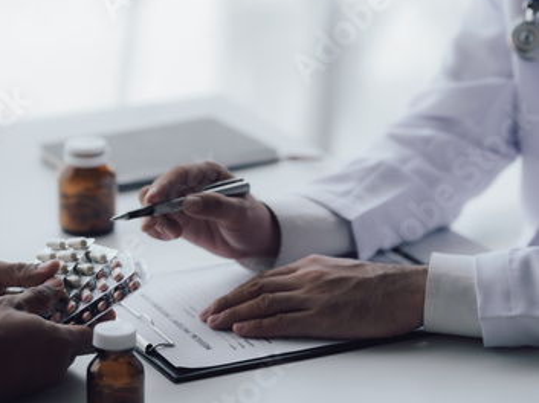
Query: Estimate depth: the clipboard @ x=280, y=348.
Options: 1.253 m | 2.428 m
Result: 1.253 m
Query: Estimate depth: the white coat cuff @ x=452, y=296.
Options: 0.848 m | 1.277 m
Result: 1.277 m
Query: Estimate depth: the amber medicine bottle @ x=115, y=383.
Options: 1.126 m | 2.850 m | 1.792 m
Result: 1.126 m
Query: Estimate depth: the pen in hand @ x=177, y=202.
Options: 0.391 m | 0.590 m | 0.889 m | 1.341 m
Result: 1.341 m
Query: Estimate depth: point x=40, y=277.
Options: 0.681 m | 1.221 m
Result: 1.221 m
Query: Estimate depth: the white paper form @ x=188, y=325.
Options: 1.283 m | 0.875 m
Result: 1.283 m
